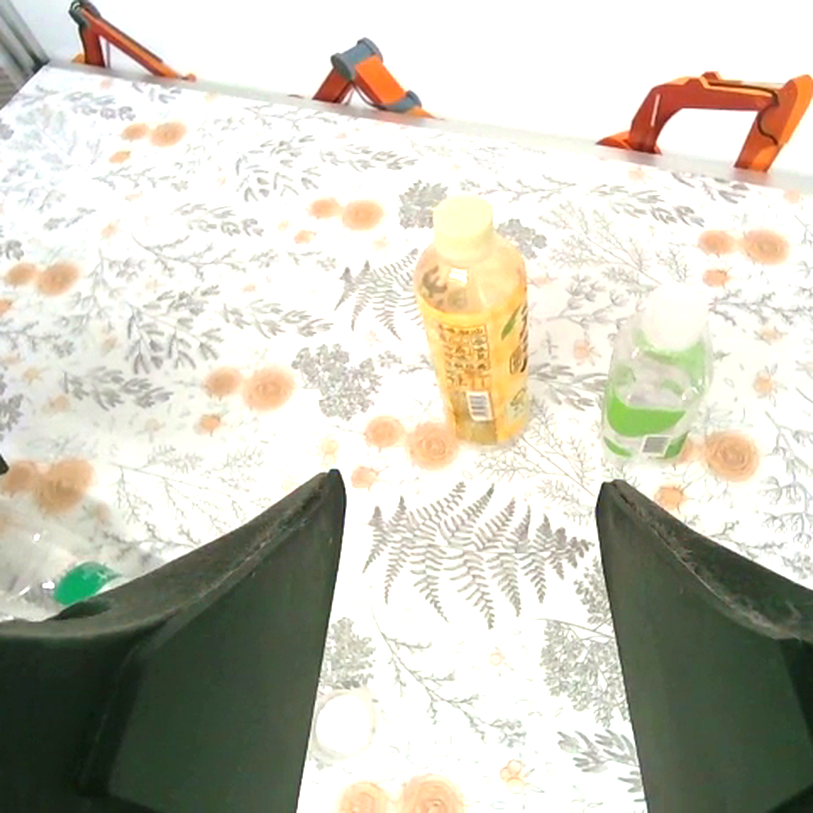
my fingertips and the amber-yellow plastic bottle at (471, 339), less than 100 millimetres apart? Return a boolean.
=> False
